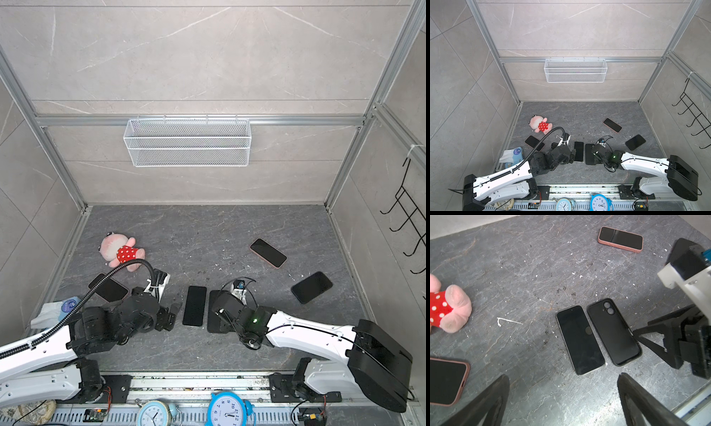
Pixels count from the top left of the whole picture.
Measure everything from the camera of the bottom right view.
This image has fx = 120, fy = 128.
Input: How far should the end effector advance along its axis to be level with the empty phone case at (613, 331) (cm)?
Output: 18.2 cm.
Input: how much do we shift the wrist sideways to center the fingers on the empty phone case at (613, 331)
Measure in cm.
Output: 12.3 cm to the right.
